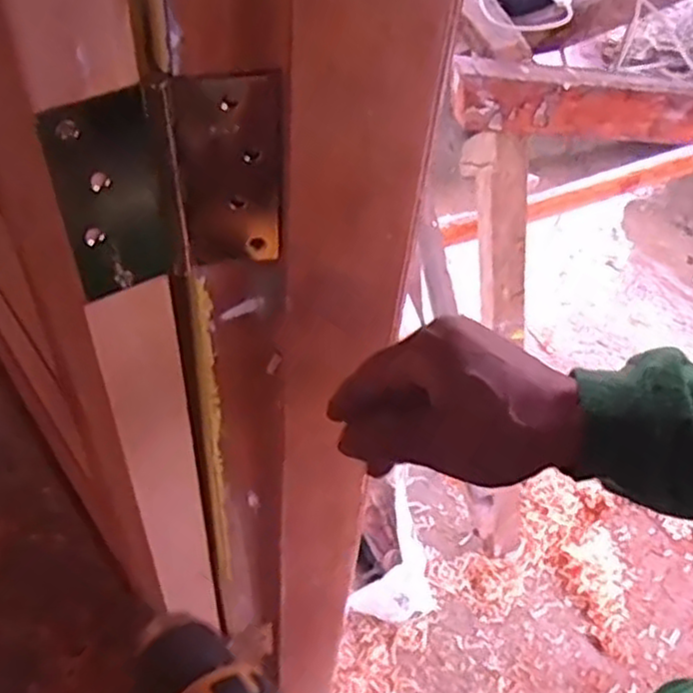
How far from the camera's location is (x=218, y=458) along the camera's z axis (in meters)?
0.50

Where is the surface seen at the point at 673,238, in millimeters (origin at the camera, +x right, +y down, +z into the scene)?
(902, -299, 2037)

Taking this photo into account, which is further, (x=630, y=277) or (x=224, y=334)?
(x=630, y=277)

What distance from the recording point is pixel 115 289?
347 mm

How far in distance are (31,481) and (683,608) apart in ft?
3.89

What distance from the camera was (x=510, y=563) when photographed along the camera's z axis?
1.35 m

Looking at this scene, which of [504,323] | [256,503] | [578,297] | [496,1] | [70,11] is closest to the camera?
[70,11]

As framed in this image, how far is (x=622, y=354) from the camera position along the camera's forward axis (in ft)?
5.73

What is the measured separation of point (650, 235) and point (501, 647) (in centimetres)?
127.1

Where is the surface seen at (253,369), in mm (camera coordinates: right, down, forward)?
(-56, 14, 443)

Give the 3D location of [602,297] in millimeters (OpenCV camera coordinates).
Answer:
(636, -123, 1836)

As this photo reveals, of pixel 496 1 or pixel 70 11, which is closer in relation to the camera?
pixel 70 11

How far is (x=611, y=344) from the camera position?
175.5 cm

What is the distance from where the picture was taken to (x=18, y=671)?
108.9 cm

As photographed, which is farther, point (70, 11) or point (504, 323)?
point (504, 323)

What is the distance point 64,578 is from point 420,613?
593 mm

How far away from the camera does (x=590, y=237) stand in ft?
6.52

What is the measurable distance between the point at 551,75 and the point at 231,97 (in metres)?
0.44

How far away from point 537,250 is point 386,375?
5.510 feet

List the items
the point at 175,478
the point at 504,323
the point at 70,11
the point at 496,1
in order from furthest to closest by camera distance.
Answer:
the point at 504,323, the point at 496,1, the point at 175,478, the point at 70,11

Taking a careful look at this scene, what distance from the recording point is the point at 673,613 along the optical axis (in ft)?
4.32

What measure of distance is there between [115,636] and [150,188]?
40.40 inches

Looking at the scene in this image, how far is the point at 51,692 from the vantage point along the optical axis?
3.563ft
